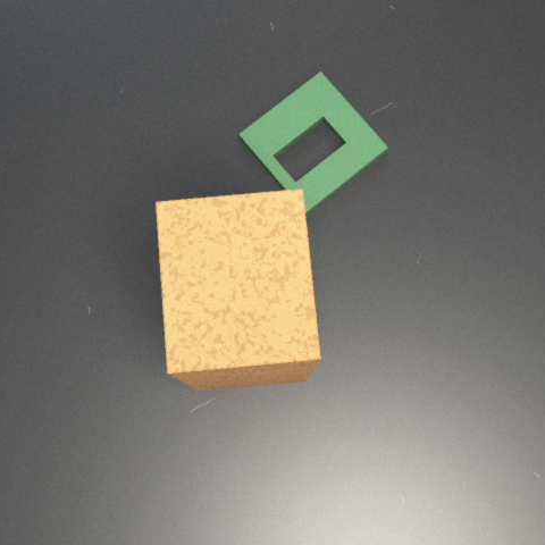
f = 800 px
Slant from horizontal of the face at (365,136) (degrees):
0 degrees
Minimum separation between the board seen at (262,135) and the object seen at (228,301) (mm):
37 mm
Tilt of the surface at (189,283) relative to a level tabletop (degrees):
0 degrees
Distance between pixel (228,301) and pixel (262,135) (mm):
236 mm
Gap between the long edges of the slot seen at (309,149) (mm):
27 mm
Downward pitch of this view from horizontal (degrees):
79 degrees
